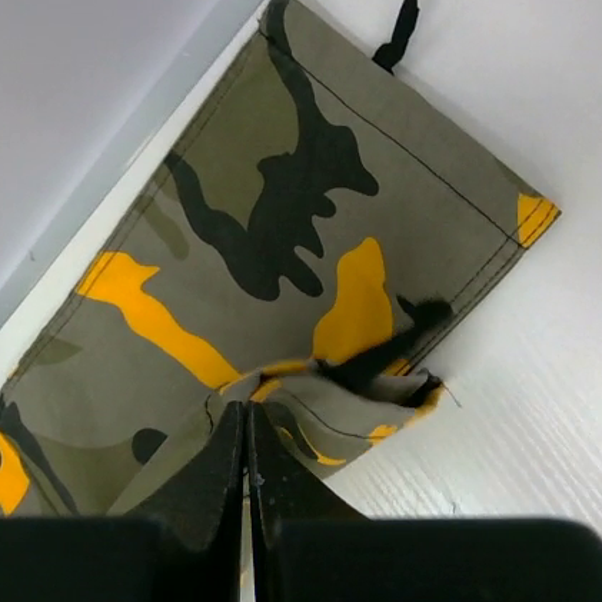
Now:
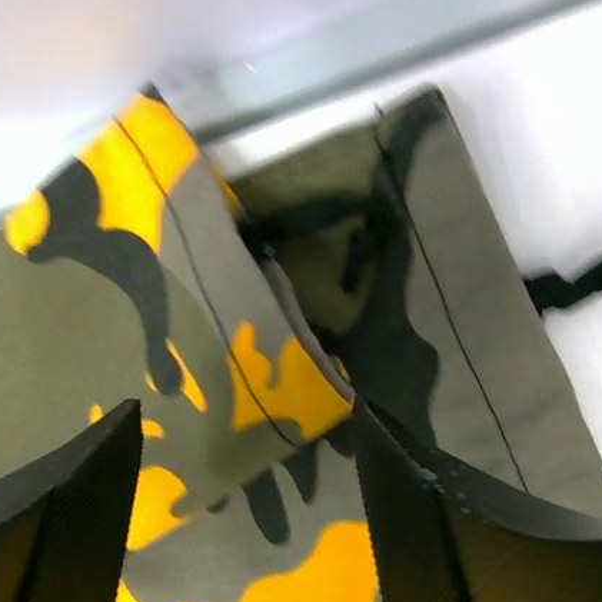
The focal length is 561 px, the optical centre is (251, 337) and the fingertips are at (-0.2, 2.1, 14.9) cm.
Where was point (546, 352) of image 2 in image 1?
[406, 91]
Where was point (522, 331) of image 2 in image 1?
[386, 87]
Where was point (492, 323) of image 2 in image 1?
[369, 94]
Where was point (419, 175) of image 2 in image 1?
[292, 39]
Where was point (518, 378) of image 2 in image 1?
[396, 113]
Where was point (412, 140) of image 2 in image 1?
[281, 22]
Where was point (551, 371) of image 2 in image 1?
[415, 101]
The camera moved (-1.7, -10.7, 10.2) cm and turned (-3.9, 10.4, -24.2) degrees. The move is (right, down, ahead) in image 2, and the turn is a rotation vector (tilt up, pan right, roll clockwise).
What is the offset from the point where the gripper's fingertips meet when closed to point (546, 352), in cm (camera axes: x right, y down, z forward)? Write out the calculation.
Same point in image 1: (406, 91)
Lens distortion: small
Corrected for the turn = (406, 91) rotated by (3.9, -10.4, 24.2) degrees = (398, 122)
Disparity in y = 122 - 352 = -230 px
Pixels from centre = 122 - 337 = -215 px
Depth = (focal length * move down - pixels from centre * move ahead) / disparity = (561 * (-10.7) - (-215) * 10.2) / (-230) = (-6002.7 - (-2193)) / (-230) = -3809.7 / (-230) = 16.6 cm
Right of the camera = (x - centre x) * depth / focal length = (546 - 251) * 16.6 / 561 = 8.7 cm
Down from the camera = (y - centre y) * depth / focal length = (352 - 337) * 16.6 / 561 = 0.4 cm
From the fingertips = (right, down, depth) - fingertips = (8.7, 0.4, 16.6) - (-0.2, 2.1, 14.9) = (8.9, -1.7, 1.7) cm
Is that point where the fingertips would close? no
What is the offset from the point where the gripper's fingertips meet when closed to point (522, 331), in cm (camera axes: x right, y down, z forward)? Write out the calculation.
Same point in image 1: (386, 87)
Lens distortion: small
Corrected for the turn = (386, 87) rotated by (3.9, -10.4, 24.2) degrees = (383, 109)
Disparity in y = 109 - 331 = -222 px
Pixels from centre = 109 - 337 = -228 px
Depth = (focal length * move down - pixels from centre * move ahead) / disparity = (561 * (-10.7) - (-228) * 10.2) / (-222) = (-6002.7 - (-2325.6)) / (-222) = -3677.1 / (-222) = 16.6 cm
Right of the camera = (x - centre x) * depth / focal length = (522 - 251) * 16.6 / 561 = 8.0 cm
Down from the camera = (y - centre y) * depth / focal length = (331 - 337) * 16.6 / 561 = -0.2 cm
From the fingertips = (right, down, depth) - fingertips = (8.0, -0.2, 16.6) - (-0.2, 2.1, 14.9) = (8.2, -2.3, 1.7) cm
Is that point where the fingertips would close? no
